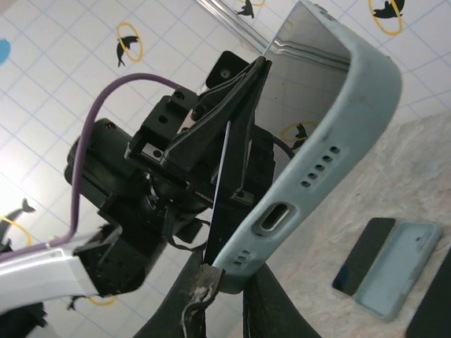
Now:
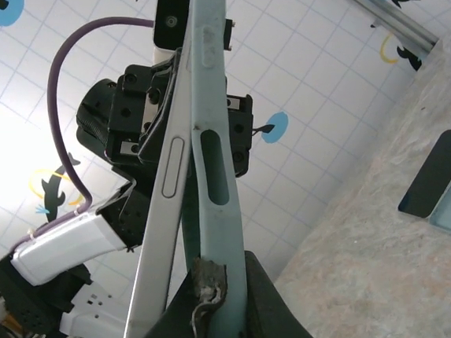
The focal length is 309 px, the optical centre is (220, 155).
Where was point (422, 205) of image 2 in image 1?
[351, 283]
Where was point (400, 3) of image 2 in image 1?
hidden
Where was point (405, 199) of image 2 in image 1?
[339, 276]
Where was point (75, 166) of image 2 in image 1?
[27, 213]
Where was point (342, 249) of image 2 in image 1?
hidden
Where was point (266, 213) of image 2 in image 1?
hidden
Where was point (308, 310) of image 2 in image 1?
out of view
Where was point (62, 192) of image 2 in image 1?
[9, 239]
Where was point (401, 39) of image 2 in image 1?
hidden
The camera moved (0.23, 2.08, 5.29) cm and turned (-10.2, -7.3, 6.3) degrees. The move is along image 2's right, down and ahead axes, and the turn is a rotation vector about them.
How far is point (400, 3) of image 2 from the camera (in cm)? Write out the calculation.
In image 1: hidden, so can't triangulate
Depth by eye: about 70.1 cm
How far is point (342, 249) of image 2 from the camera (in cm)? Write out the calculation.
In image 1: hidden, so can't triangulate
Depth by eye: about 54.6 cm
